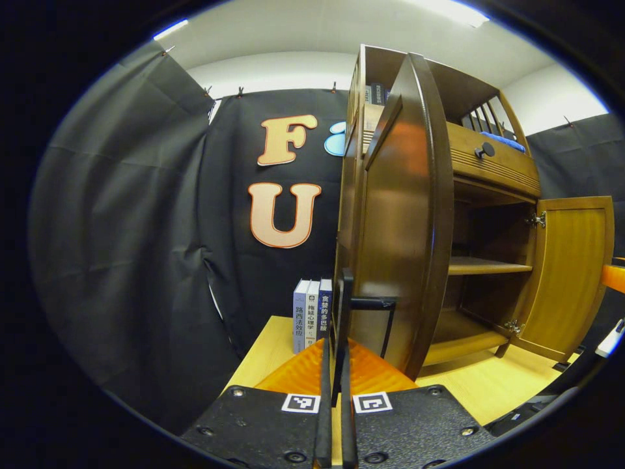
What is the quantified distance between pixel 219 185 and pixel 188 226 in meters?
0.127

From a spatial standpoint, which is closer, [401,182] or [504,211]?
[401,182]

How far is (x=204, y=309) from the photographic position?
1.334 feet

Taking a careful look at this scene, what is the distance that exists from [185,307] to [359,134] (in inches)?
18.59

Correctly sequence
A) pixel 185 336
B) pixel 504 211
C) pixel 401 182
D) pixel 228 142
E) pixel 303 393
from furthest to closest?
1. pixel 228 142
2. pixel 185 336
3. pixel 504 211
4. pixel 401 182
5. pixel 303 393

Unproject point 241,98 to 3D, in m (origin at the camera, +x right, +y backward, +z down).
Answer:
(-0.225, -0.463, -0.449)

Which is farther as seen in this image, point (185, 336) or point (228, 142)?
point (228, 142)

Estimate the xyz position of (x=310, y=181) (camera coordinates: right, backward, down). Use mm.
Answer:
(-5, -425, -126)

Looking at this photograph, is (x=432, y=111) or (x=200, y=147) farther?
(x=200, y=147)

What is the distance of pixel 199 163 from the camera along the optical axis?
432 mm

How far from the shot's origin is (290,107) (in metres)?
0.446

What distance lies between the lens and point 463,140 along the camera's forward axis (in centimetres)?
15.8

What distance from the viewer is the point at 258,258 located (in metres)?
0.443

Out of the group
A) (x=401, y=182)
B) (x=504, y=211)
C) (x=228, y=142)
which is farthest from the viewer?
(x=228, y=142)

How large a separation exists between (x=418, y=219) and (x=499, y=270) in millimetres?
196

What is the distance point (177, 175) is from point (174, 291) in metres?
0.277

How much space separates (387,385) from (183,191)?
49.5cm

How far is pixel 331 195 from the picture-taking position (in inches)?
16.51

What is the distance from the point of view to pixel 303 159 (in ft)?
1.403

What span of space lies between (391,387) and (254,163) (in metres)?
0.488

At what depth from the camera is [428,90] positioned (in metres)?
0.067

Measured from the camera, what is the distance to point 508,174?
0.153 m

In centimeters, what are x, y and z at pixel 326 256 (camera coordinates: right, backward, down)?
(2.9, -42.7, 5.1)
